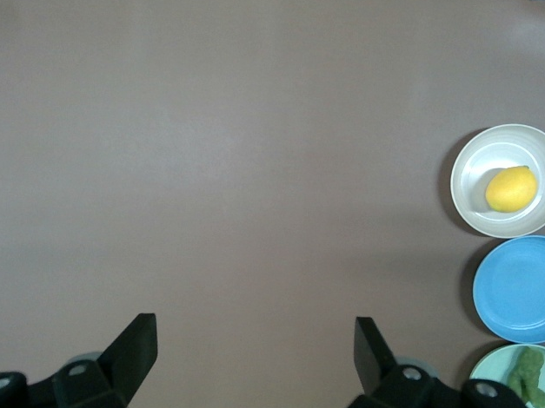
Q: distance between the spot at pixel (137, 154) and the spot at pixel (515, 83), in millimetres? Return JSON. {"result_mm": 691}
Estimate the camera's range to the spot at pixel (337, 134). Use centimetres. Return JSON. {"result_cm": 60.7}
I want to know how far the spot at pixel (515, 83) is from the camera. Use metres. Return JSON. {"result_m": 0.579}
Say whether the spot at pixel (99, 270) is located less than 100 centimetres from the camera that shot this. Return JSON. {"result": true}
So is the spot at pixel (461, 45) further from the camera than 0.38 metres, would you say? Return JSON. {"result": true}
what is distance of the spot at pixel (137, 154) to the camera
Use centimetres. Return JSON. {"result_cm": 63.4}
